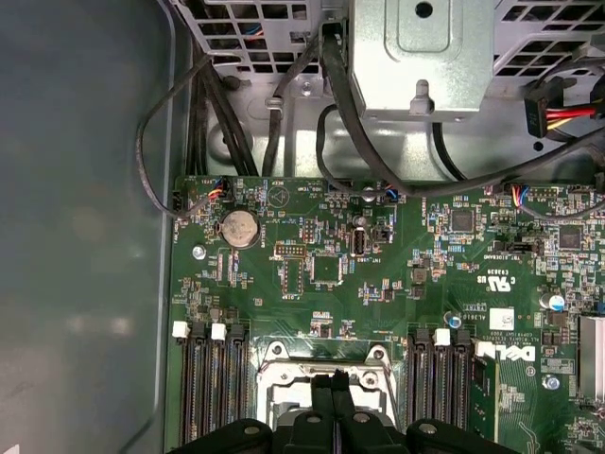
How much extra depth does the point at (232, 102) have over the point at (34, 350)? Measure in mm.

117 mm

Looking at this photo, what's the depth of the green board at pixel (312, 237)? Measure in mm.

210 mm

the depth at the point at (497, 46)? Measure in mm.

183 mm

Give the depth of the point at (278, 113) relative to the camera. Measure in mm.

228 mm

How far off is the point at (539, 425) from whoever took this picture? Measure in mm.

200 mm

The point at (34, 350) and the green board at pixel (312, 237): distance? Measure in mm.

134 mm

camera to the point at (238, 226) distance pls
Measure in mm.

206 mm

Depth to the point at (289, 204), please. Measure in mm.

212 mm

